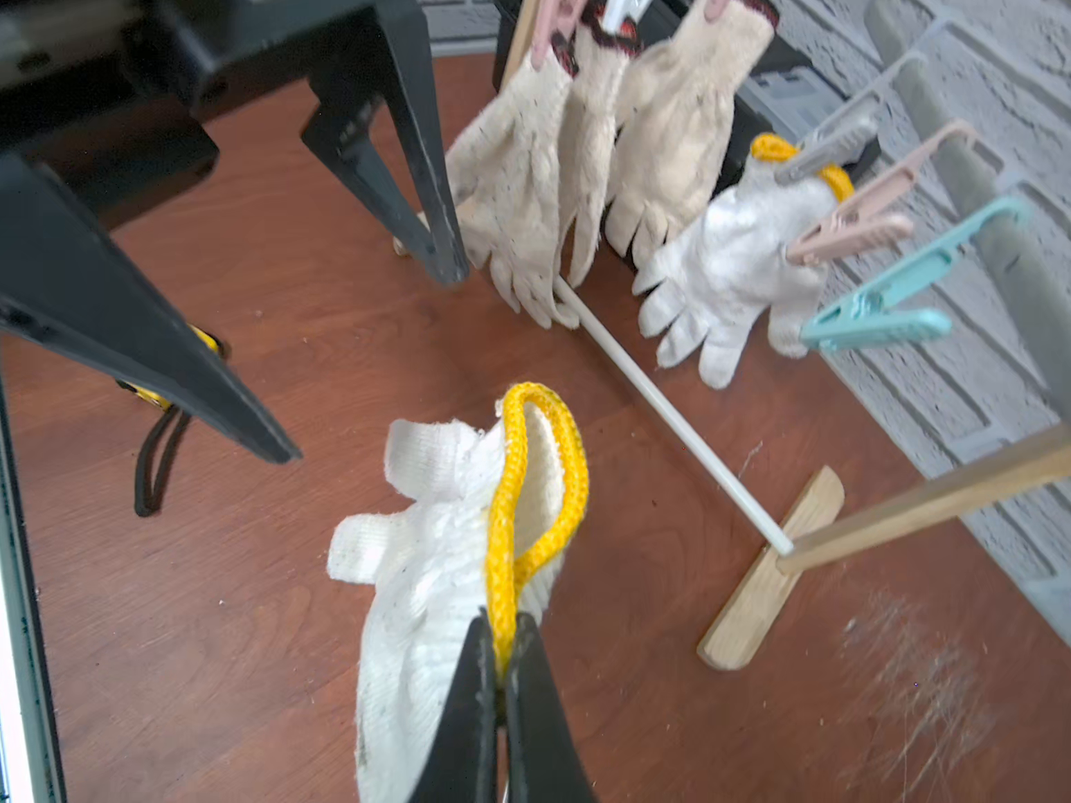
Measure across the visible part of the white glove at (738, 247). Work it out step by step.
Actual span ≈ 18.3 cm
Edge pixels: (702, 380), (762, 162)
Span in the image = √((762 − 702)² + (380 − 162)²) = 226 px
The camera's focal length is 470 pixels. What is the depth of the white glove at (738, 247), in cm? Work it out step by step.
Depth = focal length × actual span ÷ span in the image = 470 × 18.3 ÷ 226 = 38.1 cm
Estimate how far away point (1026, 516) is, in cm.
45.1
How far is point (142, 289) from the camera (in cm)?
9.5
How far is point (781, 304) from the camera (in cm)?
36.1
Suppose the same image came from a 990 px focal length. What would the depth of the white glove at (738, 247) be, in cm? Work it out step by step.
Depth = focal length × actual span ÷ span in the image = 990 × 18.3 ÷ 226 = 80.2 cm
